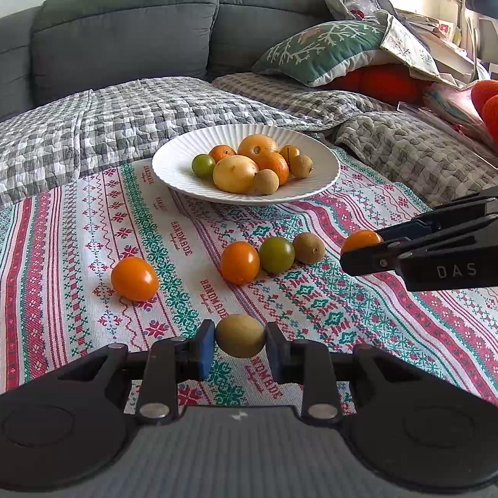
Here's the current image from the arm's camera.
Prompt: To tow the patterned cloth at [29, 301] toward the nearer side edge of the picture, do you pull it left?
(a) yes (b) no
Response: (a) yes

Prompt: Which image half, right or left, should the arm drop a lid in so it is on the other side from the orange tomato at [133, 277]?
(a) left (b) right
Response: (b) right

Prompt: If you covered the left half of this photo with your hand, would most of the orange tomato at [133, 277] still be visible?
(a) no (b) yes
Response: (a) no

Prompt: Suppose the lens faces south horizontally: is the white ribbed plate at [172, 159] more to the west or east of the image centre?
(a) west (b) east
Response: (b) east

Prompt: Would the part of the patterned cloth at [29, 301] survive a crop that discards the right half of the image?
(a) no (b) yes
Response: (b) yes

